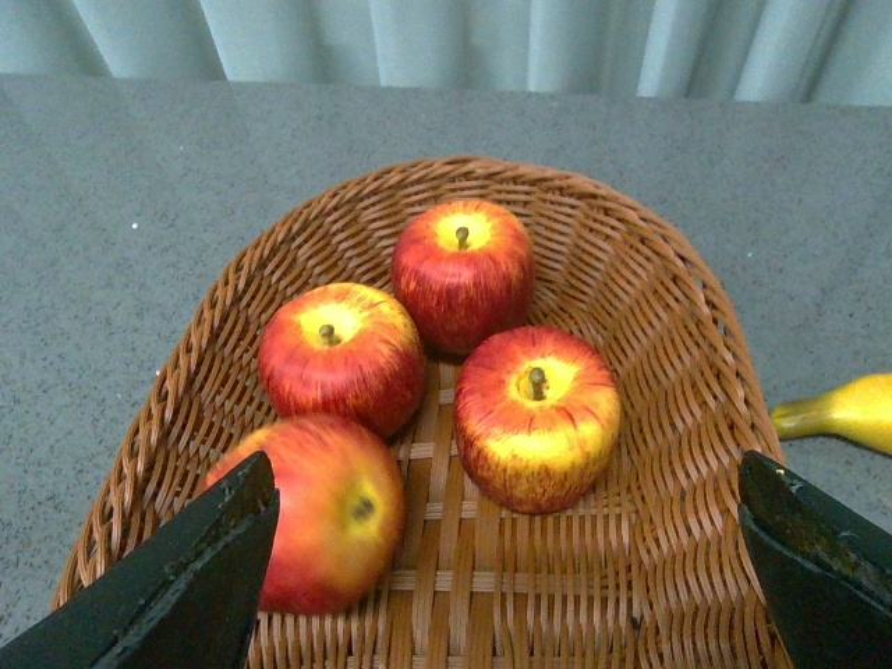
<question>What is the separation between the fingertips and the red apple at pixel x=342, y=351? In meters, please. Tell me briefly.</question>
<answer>The red apple at pixel x=342, y=351 is 0.137 metres away.</answer>
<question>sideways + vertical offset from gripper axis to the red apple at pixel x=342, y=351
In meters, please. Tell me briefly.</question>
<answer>You'd move 0.051 metres left and 0.048 metres down.</answer>
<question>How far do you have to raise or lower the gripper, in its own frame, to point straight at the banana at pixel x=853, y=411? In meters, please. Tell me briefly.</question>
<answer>It's 0.086 metres down.</answer>
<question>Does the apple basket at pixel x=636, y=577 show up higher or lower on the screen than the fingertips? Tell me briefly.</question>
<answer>The apple basket at pixel x=636, y=577 is lower in the photo.</answer>
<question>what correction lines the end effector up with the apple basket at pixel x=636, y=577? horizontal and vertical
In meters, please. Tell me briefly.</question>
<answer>Shift it 0.068 metres right and 0.123 metres down.</answer>
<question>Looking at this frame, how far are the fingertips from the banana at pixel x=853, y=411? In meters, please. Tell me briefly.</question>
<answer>I'd put it at 0.238 metres.</answer>
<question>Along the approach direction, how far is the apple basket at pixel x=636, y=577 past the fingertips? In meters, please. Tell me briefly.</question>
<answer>Roughly 0.067 metres.</answer>
